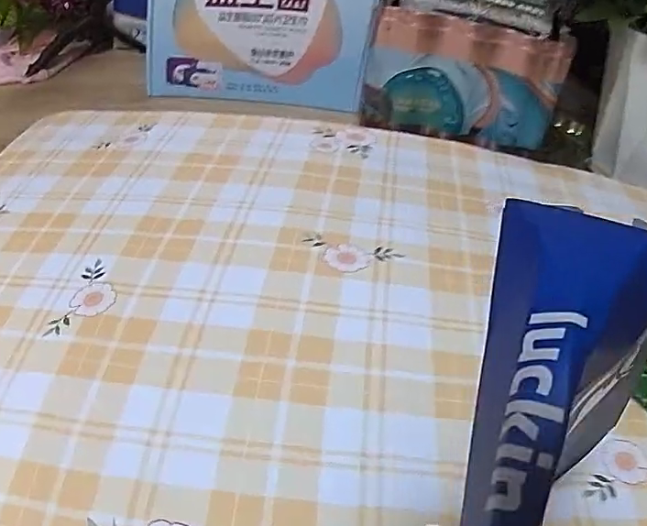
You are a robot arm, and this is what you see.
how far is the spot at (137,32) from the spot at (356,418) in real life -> About 30.1 in
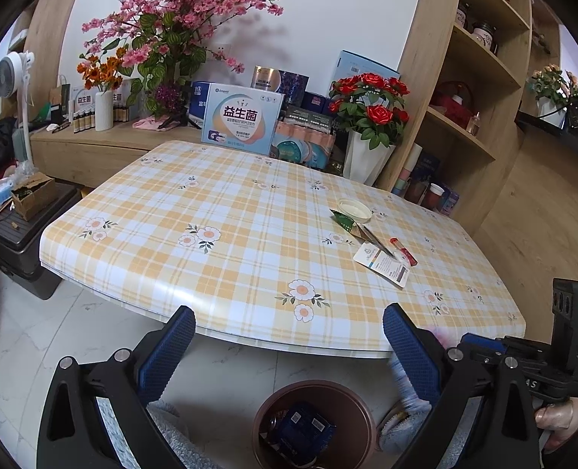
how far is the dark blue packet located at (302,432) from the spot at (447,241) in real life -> About 26.8 in
